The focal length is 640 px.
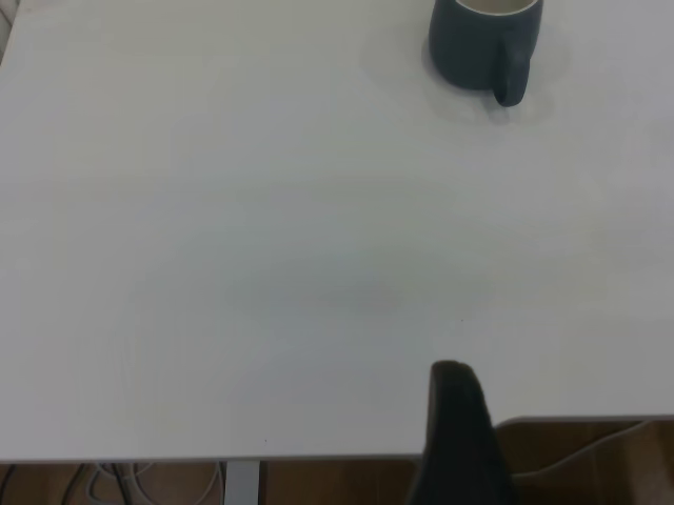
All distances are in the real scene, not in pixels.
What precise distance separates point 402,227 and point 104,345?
0.801 feet

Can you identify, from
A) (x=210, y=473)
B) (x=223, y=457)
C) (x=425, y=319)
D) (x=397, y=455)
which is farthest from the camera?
(x=210, y=473)

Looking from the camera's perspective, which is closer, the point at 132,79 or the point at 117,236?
the point at 117,236

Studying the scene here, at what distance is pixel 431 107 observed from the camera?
571 millimetres

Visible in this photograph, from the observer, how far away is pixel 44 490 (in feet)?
3.789

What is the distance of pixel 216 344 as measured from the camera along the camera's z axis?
478 mm

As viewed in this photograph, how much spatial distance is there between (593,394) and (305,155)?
293 millimetres

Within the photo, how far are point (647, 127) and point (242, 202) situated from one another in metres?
0.349

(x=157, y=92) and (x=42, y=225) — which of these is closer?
(x=42, y=225)

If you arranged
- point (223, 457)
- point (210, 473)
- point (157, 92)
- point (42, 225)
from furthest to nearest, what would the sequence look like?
point (210, 473) → point (157, 92) → point (42, 225) → point (223, 457)

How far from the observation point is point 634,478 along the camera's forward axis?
119.3 centimetres

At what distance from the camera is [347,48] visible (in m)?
0.603

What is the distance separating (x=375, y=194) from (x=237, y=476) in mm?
751

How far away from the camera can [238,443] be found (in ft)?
1.465

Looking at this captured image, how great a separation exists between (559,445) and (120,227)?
0.975 metres

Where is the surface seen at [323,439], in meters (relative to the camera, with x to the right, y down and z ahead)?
(-0.014, 0.124, 0.446)

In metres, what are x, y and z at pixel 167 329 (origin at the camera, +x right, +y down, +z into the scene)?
(-0.132, 0.052, 0.484)

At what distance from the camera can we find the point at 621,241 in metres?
0.509

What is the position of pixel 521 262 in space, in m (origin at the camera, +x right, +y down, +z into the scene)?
(0.138, 0.002, 0.503)

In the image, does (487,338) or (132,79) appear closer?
(487,338)

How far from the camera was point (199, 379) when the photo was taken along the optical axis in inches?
18.38

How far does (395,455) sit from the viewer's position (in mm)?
91

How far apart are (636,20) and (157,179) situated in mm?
464
